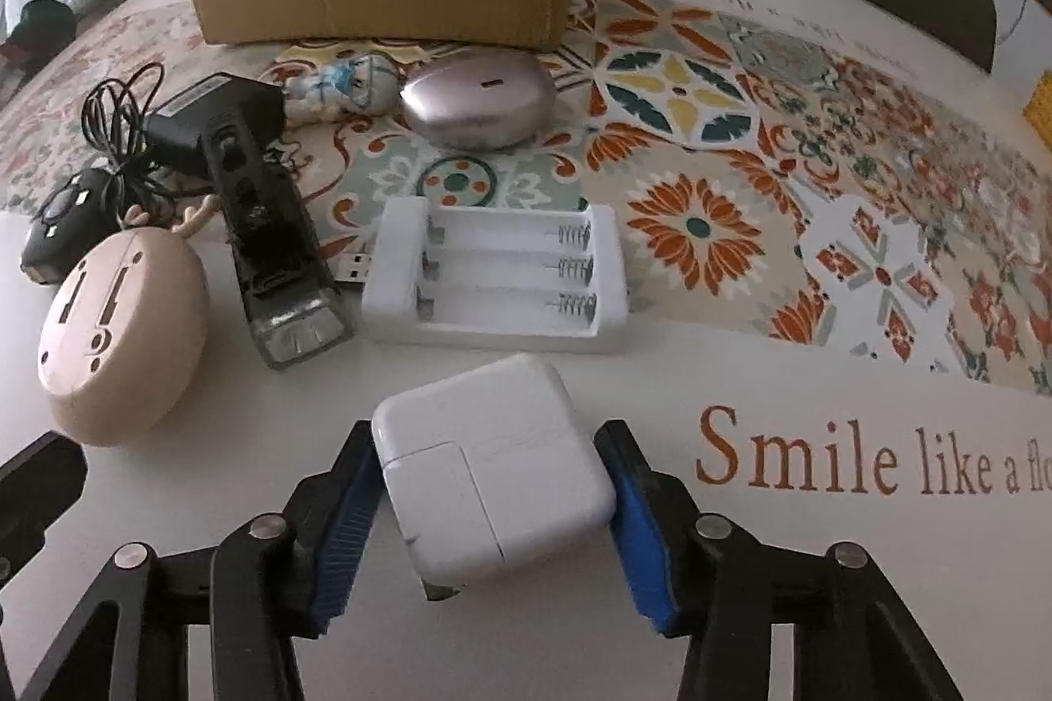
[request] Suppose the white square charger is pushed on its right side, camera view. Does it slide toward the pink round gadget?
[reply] Yes.
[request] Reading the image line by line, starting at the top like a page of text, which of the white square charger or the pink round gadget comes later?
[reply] The white square charger.
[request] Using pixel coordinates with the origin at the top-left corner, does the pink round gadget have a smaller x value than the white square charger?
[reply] Yes.
